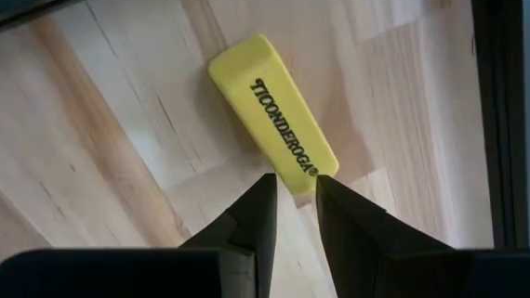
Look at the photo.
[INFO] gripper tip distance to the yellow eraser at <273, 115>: 28 mm
